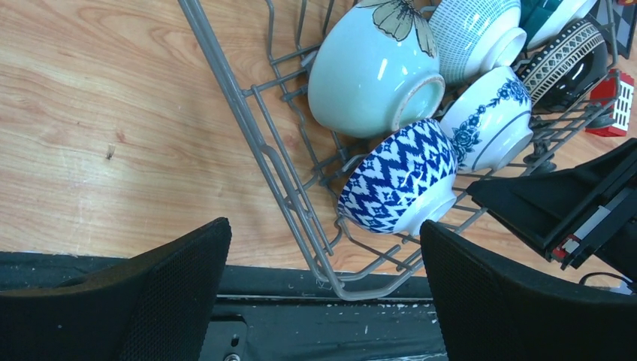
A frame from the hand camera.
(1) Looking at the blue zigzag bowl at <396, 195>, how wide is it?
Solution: 3.8 in
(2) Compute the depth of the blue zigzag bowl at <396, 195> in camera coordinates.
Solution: 9.3 in
